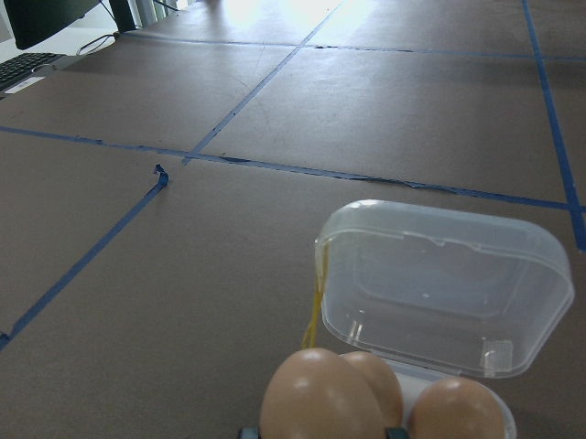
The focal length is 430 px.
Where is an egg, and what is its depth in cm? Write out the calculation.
Pixel: (318, 398)
Opposite edges: (265, 393), (373, 393)
Size in the image = 373 - 265 = 108 px
Physical size: about 4.0 cm
Depth = focal length * physical size / size in the image = 430 * 4.0 / 108 = 15.9 cm
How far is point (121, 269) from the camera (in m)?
0.36
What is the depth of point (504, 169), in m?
0.44
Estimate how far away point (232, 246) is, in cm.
37.4
